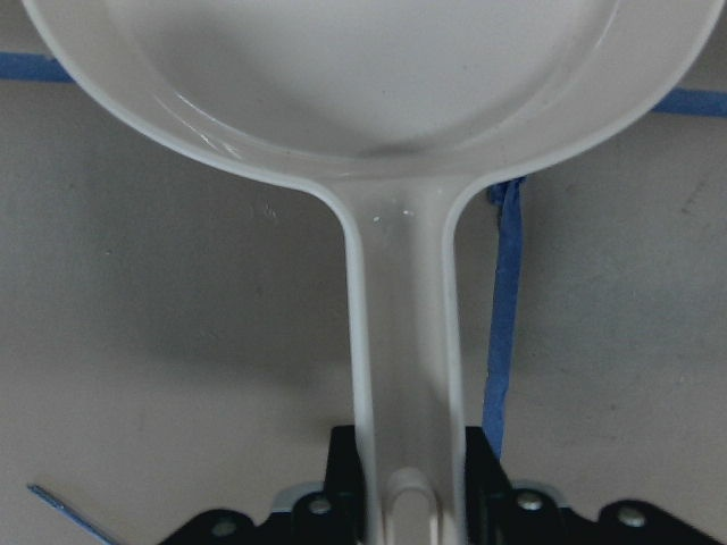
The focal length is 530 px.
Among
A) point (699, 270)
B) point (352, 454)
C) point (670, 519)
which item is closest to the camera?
point (670, 519)

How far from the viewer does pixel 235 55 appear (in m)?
0.187

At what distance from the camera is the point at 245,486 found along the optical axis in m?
0.231

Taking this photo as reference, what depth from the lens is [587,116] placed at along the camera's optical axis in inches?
6.74

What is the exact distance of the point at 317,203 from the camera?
0.213 meters

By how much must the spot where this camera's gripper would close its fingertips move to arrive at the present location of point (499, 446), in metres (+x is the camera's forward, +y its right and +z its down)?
(0.073, 0.046, 0.019)

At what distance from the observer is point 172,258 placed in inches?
8.40

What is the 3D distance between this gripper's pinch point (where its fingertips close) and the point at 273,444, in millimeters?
87

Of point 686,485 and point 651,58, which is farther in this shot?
point 686,485

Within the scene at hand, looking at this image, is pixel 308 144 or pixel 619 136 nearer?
pixel 308 144

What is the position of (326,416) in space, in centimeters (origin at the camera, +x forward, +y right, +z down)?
(22.7, -1.7, 6.1)

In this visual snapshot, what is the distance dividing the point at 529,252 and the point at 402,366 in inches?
3.96

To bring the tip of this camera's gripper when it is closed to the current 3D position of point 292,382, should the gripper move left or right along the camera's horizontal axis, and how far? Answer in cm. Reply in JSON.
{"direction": "left", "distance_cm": 4.4}

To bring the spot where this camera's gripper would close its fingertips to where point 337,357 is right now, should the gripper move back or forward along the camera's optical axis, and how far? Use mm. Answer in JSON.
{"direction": "forward", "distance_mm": 63}

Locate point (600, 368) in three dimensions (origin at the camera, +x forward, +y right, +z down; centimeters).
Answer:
(22.9, 10.2, 4.1)

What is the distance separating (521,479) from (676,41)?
0.596 feet

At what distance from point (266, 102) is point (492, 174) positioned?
0.292 feet

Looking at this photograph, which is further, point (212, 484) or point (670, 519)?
point (212, 484)

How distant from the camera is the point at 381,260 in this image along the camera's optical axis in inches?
5.82

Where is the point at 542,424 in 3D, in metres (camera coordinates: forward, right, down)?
(0.232, 0.077, 0.066)

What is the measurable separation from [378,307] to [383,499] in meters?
0.050

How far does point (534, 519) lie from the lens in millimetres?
107

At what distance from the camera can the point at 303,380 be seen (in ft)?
0.735

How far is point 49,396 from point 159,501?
65 millimetres

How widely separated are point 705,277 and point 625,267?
36 mm

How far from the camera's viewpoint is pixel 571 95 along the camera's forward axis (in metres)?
0.187

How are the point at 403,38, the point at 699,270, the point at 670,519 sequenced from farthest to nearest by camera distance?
the point at 699,270 > the point at 403,38 > the point at 670,519
